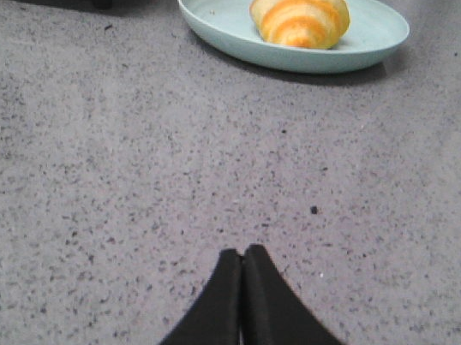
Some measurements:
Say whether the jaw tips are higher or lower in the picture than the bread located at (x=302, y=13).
Lower.

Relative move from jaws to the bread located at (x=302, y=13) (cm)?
Right: 4.6 cm; up: 6.6 cm; forward: 24.5 cm.

